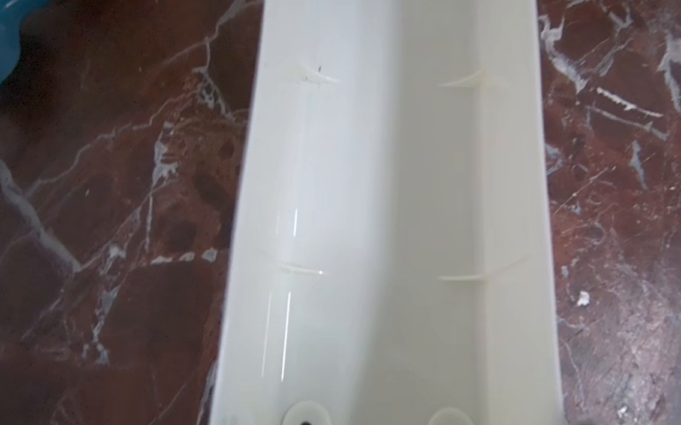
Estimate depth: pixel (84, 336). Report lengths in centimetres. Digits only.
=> 17.1
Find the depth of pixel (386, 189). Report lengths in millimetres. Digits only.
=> 178
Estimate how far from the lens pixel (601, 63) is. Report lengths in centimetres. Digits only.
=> 18.9
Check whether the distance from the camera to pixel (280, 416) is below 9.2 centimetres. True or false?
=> false
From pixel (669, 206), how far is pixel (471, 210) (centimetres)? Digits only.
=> 8.9
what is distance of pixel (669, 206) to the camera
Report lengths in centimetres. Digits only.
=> 16.8
